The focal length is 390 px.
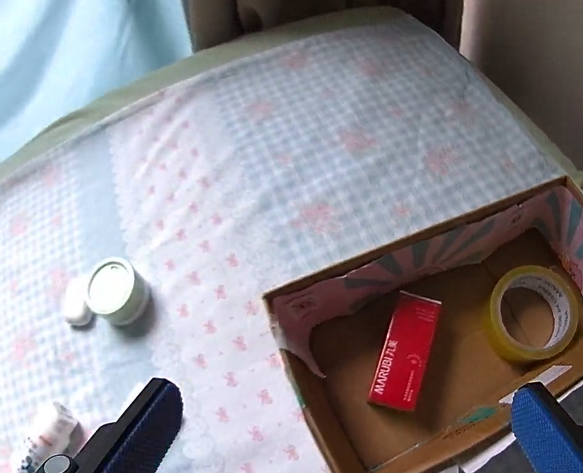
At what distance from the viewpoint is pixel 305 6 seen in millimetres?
688

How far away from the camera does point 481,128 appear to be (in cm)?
47.5

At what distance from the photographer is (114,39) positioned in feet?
2.486

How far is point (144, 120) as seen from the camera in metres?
0.567

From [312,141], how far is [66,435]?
18.42 inches

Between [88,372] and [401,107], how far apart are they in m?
0.526

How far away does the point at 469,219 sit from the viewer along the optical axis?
0.310m

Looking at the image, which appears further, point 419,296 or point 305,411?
point 419,296

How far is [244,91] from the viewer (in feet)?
1.861

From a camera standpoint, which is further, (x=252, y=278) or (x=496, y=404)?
(x=252, y=278)

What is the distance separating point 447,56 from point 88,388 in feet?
2.273

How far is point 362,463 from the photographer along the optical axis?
30.8 cm

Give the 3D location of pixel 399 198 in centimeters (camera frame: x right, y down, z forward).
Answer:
(12.3, -4.5, 43.8)

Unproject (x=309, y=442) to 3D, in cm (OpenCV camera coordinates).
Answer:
(1.2, 19.2, 33.1)

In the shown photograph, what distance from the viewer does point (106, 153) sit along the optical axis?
0.553 m

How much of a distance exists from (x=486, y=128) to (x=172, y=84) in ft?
1.575

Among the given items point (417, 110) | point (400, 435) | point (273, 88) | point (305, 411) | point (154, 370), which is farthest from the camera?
point (273, 88)

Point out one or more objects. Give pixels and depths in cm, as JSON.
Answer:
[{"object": "small tube", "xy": [45, 433], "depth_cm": 32.9}, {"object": "red carton", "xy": [405, 351], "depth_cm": 31.7}, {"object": "round green-lidded jar", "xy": [117, 290], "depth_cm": 39.9}]
